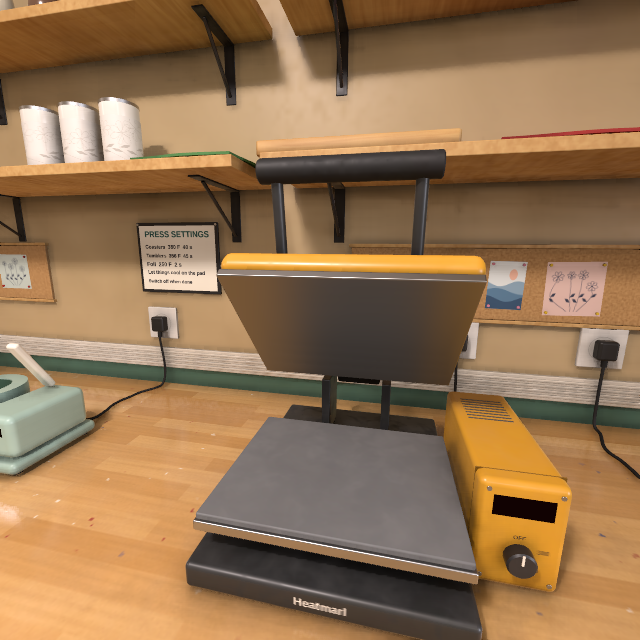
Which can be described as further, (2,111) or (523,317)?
(2,111)

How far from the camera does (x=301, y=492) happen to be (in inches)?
15.78

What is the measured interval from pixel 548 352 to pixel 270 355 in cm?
60.0

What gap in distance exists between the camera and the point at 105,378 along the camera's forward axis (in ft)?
3.184

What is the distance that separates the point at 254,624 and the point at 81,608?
18.2 centimetres

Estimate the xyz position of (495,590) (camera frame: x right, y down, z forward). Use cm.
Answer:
(19.2, 29.7, 37.3)

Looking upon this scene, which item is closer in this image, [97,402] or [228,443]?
[228,443]

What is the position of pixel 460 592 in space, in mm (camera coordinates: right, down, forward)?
(139, 269, 336)

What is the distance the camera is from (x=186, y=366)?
91.1 cm

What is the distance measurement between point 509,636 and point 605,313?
0.616 m

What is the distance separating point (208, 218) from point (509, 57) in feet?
2.302

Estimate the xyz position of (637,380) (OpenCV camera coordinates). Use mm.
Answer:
(655, 125, 702)

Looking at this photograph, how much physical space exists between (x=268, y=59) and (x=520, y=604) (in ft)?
3.248

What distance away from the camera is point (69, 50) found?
2.516 feet

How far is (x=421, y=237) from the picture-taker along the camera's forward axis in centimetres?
37.1

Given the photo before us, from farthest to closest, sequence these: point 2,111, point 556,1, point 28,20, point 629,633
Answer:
point 2,111, point 28,20, point 556,1, point 629,633

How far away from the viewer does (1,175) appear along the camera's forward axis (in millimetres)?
671

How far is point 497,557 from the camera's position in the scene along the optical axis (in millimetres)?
371

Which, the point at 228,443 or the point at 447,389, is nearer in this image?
the point at 228,443

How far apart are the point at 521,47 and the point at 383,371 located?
2.167 ft

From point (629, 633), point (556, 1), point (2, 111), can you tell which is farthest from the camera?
point (2, 111)

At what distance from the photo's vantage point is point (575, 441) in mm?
667

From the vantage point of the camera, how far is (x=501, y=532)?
1.197 feet
